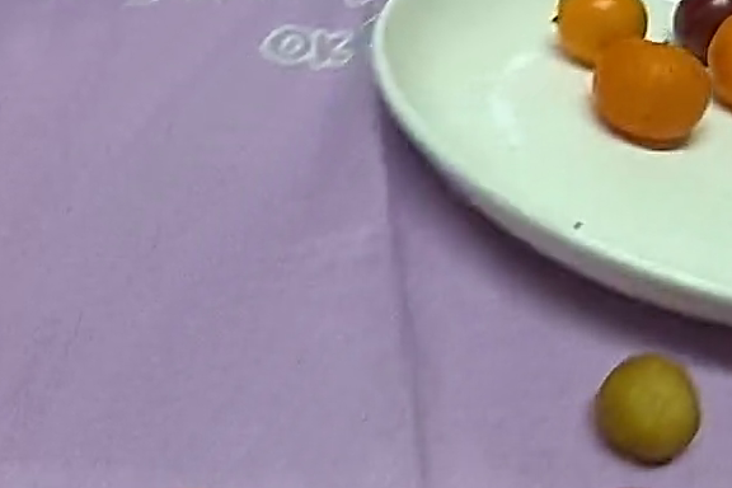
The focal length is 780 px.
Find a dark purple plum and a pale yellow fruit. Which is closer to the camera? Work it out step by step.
Dark purple plum: at (711, 10), depth ≈ 31.6 cm
Pale yellow fruit: at (647, 409), depth ≈ 18.4 cm
Compare the depths: 18.4 < 31.6
Closer: pale yellow fruit
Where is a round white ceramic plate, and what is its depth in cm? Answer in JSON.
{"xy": [725, 243], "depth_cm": 25.1}
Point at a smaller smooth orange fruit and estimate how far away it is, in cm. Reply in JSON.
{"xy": [603, 20], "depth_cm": 30.2}
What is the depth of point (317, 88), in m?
0.30
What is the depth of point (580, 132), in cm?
28.8
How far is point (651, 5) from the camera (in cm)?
35.3
